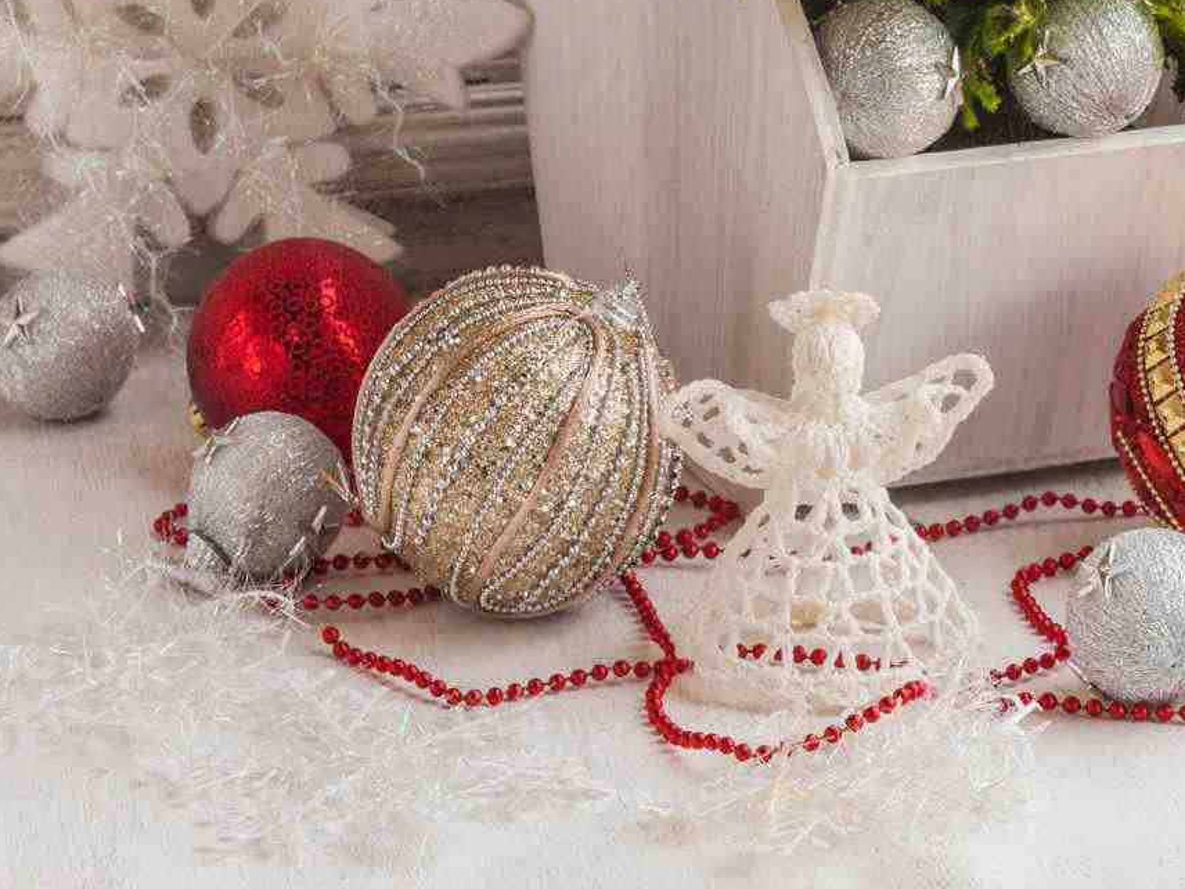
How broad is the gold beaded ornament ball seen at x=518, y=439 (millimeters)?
Somewhere near 82 millimeters.

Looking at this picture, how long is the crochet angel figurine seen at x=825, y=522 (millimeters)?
It's about 101 millimeters long.

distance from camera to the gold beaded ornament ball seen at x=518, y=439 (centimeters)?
It's roughly 83.3 centimeters from the lens.

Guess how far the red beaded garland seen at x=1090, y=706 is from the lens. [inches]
The camera is 32.3 inches from the red beaded garland seen at x=1090, y=706.

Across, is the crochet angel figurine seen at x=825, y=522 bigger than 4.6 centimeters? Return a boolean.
True

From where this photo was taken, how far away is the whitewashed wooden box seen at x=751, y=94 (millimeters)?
Somewhere near 898 millimeters.

